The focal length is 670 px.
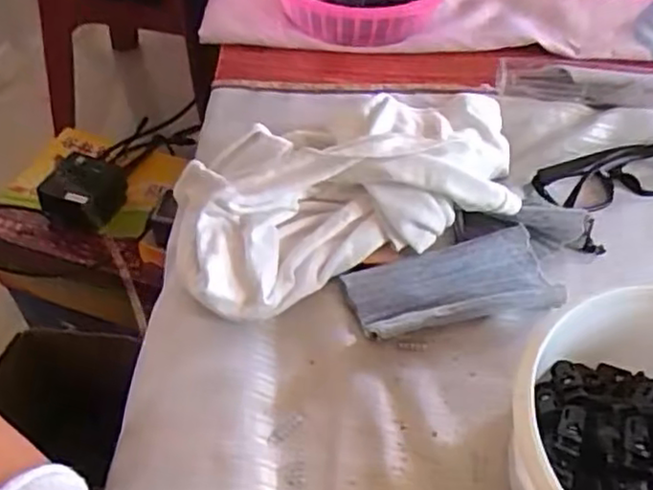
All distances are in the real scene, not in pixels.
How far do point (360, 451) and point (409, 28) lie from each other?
399 millimetres

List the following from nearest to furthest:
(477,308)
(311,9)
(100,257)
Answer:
(477,308), (311,9), (100,257)

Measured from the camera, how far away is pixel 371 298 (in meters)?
0.42

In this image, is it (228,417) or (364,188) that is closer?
(228,417)

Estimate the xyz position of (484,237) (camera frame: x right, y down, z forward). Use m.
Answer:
(0.103, -0.005, 0.436)

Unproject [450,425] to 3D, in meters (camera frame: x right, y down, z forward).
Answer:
(0.070, 0.101, 0.375)

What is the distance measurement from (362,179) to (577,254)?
0.16 metres

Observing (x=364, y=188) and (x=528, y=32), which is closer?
(x=364, y=188)

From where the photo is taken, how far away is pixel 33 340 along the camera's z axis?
78.8 cm

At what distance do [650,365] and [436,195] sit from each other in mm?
157

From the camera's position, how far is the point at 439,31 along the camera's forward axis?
26.19 inches

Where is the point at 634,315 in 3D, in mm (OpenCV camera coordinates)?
(166, 38, 361)

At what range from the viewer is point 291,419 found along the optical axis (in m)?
0.38

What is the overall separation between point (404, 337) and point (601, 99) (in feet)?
0.94

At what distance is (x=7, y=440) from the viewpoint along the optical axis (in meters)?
0.32

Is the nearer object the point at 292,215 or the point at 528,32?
the point at 292,215

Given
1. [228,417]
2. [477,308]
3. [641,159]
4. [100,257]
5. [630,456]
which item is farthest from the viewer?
[100,257]

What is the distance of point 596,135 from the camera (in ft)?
1.69

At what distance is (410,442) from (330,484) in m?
0.05

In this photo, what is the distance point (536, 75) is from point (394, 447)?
35.4 cm

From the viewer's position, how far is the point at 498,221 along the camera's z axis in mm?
445

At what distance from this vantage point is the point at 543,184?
1.585 feet

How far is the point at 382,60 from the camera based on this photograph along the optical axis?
2.085ft
